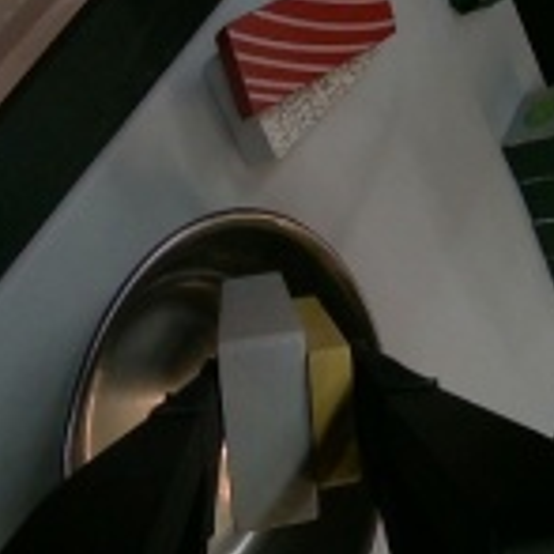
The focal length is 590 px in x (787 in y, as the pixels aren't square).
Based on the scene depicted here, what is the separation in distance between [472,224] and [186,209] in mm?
162

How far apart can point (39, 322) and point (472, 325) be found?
0.707ft

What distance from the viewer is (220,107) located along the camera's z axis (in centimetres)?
22.8

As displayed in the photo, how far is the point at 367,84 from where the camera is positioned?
26.9cm

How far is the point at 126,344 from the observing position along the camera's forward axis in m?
0.201

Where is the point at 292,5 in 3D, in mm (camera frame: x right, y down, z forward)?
(5, -72, 210)

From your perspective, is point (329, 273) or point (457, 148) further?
point (457, 148)

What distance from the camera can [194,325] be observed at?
0.217 m

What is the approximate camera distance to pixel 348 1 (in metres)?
0.223

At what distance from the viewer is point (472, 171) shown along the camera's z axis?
12.17 inches

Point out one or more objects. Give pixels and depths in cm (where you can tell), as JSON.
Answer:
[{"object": "small round grey metal bowl", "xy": [152, 371], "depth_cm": 20.8}, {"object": "yellow-and-white egg sushi block", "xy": [277, 408]}]

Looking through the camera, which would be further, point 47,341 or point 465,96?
point 465,96

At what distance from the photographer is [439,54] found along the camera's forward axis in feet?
0.966

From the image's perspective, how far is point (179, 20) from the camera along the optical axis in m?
0.222

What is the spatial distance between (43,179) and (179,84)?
56mm

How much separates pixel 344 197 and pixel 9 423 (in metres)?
0.151

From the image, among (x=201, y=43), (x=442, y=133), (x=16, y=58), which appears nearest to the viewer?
(x=16, y=58)

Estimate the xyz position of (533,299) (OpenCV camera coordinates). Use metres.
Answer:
(0.147, 0.010, 0.338)
